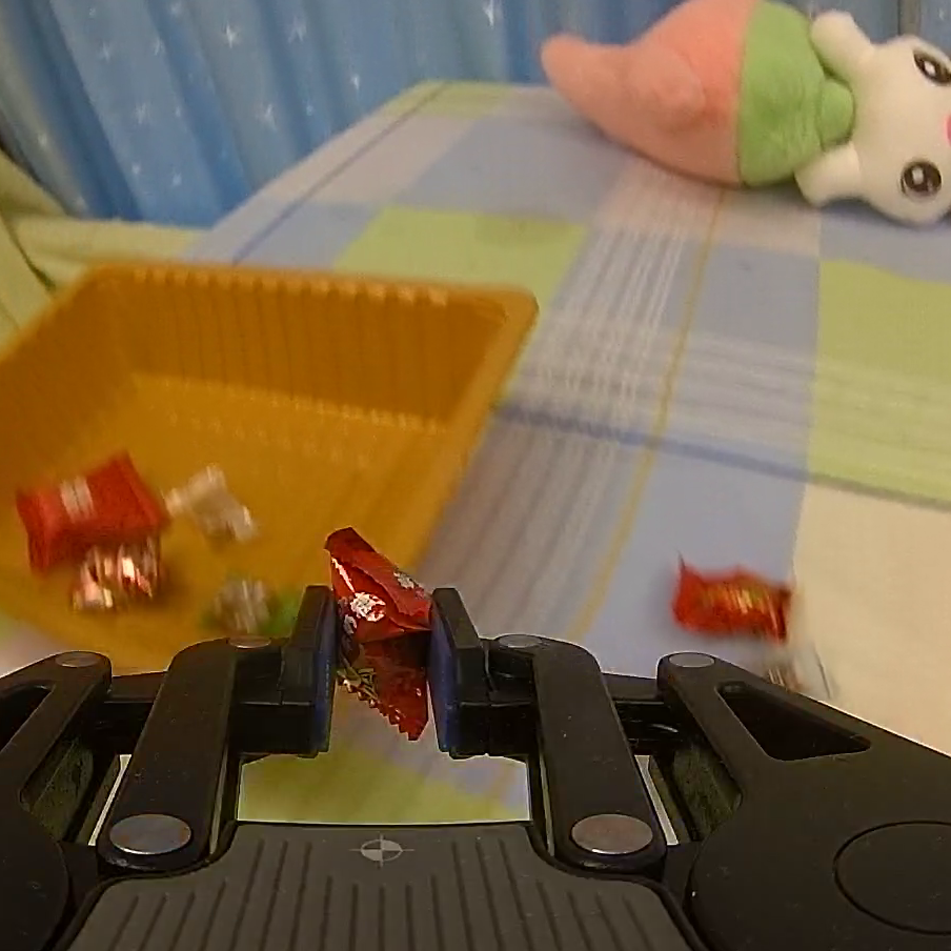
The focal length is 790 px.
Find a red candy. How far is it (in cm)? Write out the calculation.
Pixel: (104, 505)
Endpoints: (79, 476), (100, 545)
Size in pixels = √((100 − 79)² + (545 − 476)²) = 72 px
Physical size ≈ 3.3 cm
Depth = focal length × physical size ÷ size in pixels = 790 × 3.3 ÷ 72 = 36.2 cm
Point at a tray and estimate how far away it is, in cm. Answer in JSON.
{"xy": [338, 396], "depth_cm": 39.8}
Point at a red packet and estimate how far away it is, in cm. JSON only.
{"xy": [379, 600], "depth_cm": 13.3}
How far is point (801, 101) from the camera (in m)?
0.41
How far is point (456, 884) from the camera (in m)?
0.05
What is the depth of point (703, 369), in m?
0.37
